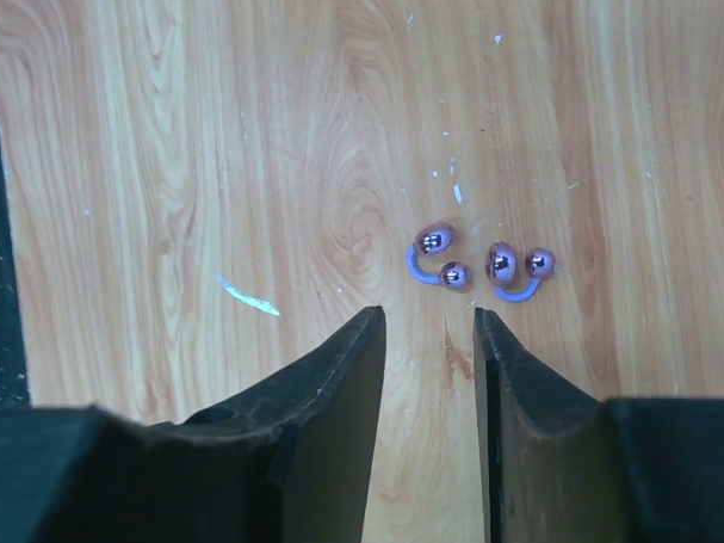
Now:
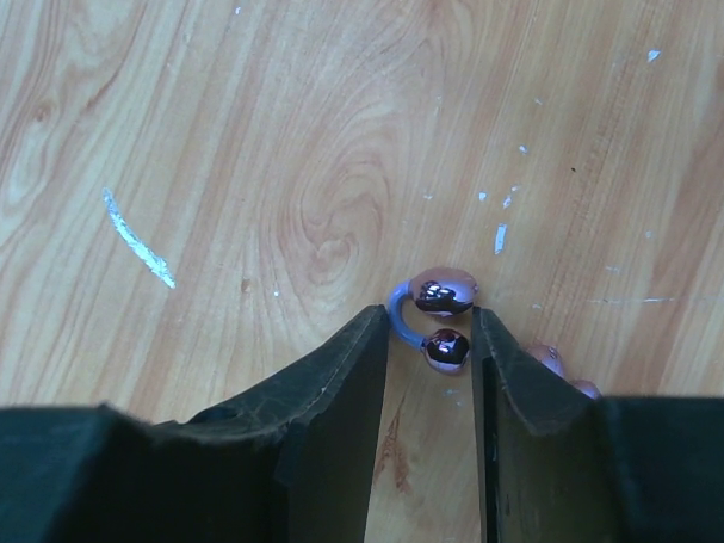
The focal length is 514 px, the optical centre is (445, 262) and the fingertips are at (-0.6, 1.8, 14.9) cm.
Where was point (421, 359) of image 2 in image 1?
[443, 288]
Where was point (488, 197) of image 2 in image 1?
[439, 172]
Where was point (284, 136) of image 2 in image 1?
[303, 195]
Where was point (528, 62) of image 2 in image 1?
[425, 81]
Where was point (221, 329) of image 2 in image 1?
[317, 326]
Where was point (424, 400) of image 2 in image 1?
[458, 314]
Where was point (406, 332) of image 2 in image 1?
[425, 276]
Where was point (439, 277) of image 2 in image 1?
[428, 231]
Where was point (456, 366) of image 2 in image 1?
[465, 281]
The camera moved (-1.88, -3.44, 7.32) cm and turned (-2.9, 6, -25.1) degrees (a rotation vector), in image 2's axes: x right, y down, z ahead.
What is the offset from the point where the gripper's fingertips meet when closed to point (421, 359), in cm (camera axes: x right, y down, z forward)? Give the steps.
In image 1: (443, 288)
Lens distortion: small
Without the rotation = (443, 288) rotated by (2.9, -6, 25.1) degrees = (385, 248)
Parallax in y = 248 - 359 = -111 px
Pixels from centre = 248 - 262 = -14 px
Depth = (focal length × move down - pixels from centre × move ahead) / parallax = (514 × (-3.44) - (-14) × 7.32) / (-111) = (-1768.16 - (-102.48)) / (-111) = -1665.68 / (-111) = 15.0 cm
Right of the camera = (x - centre x) × depth / focal length = (421 - 445) × 15.0 / 514 = -0.7 cm
Down from the camera = (y - centre y) × depth / focal length = (359 - 262) × 15.0 / 514 = 2.8 cm
From the fingertips = (right, down, depth) - fingertips = (-0.7, 2.8, 15.0) - (-0.6, 1.8, 14.9) = (-0.1, 1.0, 0.1) cm
Would closing now pinch that exact spot? yes
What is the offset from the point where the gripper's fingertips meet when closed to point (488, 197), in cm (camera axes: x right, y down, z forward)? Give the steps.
In image 1: (439, 172)
Lens distortion: small
Without the rotation = (439, 172) rotated by (2.9, -6, 25.1) degrees = (431, 140)
Parallax in x = 431 - 488 = -57 px
Pixels from centre = 431 - 445 = -14 px
Depth = (focal length × move right - pixels from centre × move ahead) / parallax = (514 × (-1.88) - (-14) × 7.32) / (-57) = (-966.32 - (-102.48)) / (-57) = -863.84 / (-57) = 15.2 cm
Right of the camera = (x - centre x) × depth / focal length = (488 - 445) × 15.2 / 514 = 1.3 cm
Down from the camera = (y - centre y) × depth / focal length = (197 - 262) × 15.2 / 514 = -1.9 cm
From the fingertips = (right, down, depth) - fingertips = (1.3, -1.9, 15.2) - (-0.6, 1.8, 14.9) = (1.9, -3.7, 0.3) cm
Would closing now pinch that exact spot? no
